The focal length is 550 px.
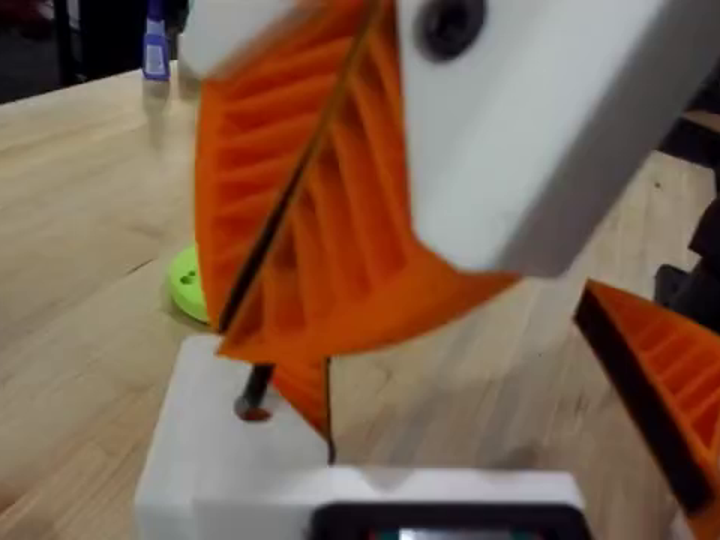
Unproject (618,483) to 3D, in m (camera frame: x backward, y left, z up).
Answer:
(-0.358, -0.164, -0.136)

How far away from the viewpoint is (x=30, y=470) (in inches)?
10.88

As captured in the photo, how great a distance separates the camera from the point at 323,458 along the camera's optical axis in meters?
0.12

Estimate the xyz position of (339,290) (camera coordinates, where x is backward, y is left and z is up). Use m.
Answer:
(-0.111, 0.004, -0.004)

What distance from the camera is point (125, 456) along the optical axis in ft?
0.97

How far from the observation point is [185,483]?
0.10 m

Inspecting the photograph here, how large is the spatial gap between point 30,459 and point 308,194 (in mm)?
261

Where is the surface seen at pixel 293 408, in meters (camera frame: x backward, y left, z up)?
(-0.141, 0.018, -0.036)

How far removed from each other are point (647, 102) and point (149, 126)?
62.5 centimetres

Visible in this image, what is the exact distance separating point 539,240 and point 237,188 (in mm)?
75

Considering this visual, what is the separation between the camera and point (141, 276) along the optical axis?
41.5 cm

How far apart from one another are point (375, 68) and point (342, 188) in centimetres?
2.4

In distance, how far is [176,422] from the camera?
0.12m

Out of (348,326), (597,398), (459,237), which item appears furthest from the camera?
(597,398)

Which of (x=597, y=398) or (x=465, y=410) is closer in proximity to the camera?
(x=465, y=410)

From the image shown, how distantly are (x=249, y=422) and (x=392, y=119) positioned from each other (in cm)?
7.8

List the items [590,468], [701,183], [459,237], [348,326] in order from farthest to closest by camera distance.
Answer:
1. [701,183]
2. [590,468]
3. [348,326]
4. [459,237]

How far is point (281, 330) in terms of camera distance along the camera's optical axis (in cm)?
11.9

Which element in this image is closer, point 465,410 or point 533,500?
point 533,500

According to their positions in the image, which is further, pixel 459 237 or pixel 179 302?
pixel 179 302

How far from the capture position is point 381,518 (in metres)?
0.09

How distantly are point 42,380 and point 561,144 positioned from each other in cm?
34.0

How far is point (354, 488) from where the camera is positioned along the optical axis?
9.9 centimetres
